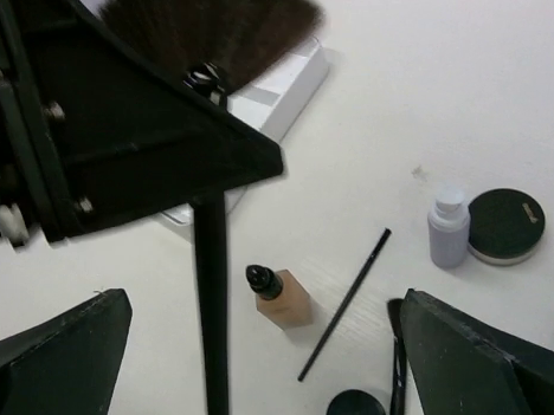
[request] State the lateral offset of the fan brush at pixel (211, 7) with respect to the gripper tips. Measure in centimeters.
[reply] Left: 1.8 cm.
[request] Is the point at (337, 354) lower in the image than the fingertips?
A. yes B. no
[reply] A
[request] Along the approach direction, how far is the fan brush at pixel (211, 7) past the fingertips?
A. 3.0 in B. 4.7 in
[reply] A
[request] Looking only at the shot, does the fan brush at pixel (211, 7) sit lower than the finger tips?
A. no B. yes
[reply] A
